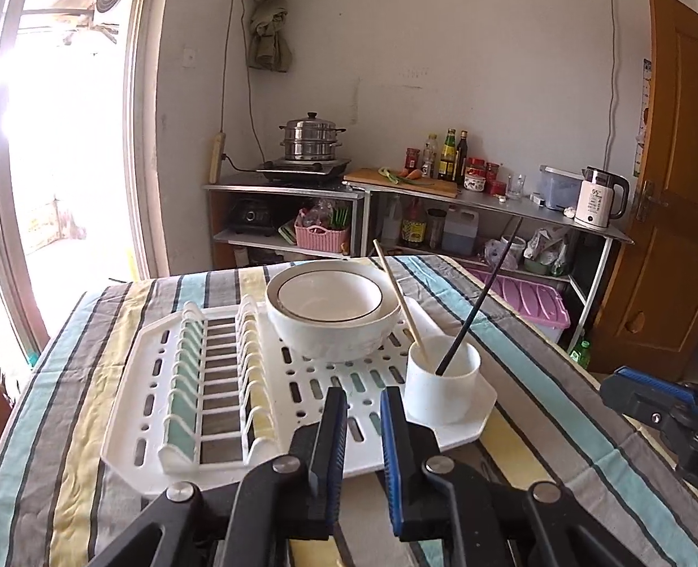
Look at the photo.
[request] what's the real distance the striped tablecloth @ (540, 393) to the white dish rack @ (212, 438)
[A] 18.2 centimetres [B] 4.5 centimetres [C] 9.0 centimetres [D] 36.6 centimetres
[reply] D
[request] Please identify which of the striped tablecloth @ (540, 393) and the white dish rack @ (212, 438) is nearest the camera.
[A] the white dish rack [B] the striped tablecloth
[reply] A
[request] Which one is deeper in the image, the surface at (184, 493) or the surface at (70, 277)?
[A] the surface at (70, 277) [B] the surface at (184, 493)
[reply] A
